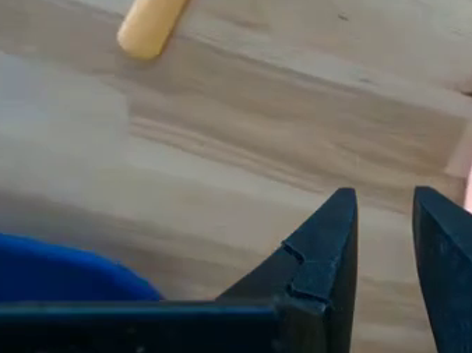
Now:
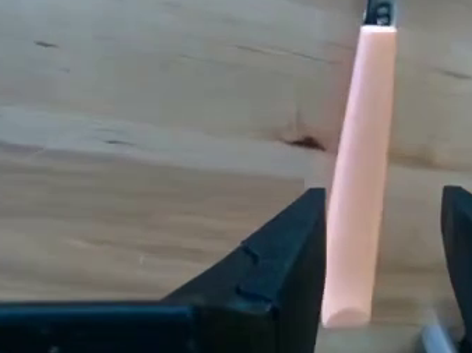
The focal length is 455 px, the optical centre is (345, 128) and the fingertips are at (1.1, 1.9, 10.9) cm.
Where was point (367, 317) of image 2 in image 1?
out of view
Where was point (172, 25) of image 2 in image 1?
[414, 13]
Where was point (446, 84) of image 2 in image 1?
out of view
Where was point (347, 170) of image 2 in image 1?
out of view
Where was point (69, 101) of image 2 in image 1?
[346, 52]
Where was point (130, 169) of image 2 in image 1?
[368, 99]
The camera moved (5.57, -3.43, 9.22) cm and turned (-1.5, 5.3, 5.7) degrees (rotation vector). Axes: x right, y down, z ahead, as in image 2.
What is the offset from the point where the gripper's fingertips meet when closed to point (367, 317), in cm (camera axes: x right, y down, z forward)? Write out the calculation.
In image 1: out of view, so can't triangulate
Depth by eye ≈ 16.6 cm
Right of the camera = (x − centre x) × depth / focal length = (367 − 345) × 16.6 / 455 = 0.8 cm
Down from the camera = (y − centre y) × depth / focal length = (317 − 128) × 16.6 / 455 = 6.9 cm
Offset = (right, down, depth) − fingertips = (0.8, 6.9, 16.6) − (1.1, 1.9, 10.9) = (-0.3, 5.0, 5.7) cm
Between the fingers? no
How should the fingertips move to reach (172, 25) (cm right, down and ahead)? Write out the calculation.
In image 1: (414, 13)
Lens distortion: small
Without the rotation = (414, 13) rotated by (1.5, -5.3, -5.7) degrees = (360, -3)
Disparity in x = 360 − 172 = 188 px
Pixels from centre = 360 − 345 = 15 px
Depth = (focal length × move right − pixels from centre × move ahead) / disparity = (455 × 5.57 − 15 × 9.22) / 188 = (2534.35 − 138.3) / 188 = 2396.05 / 188 = 12.7 cm
Right of the camera = (x − centre x) × depth / focal length = (172 − 345) × 12.7 / 455 = -4.8 cm
Down from the camera = (y − centre y) × depth / focal length = (25 − 128) × 12.7 / 455 = -2.9 cm
Offset = (right, down, depth) − fingertips = (-4.8, -2.9, 12.7) − (1.1, 1.9, 10.9) = (-5.9, -4.8, 1.8) cm
Between the fingers? no
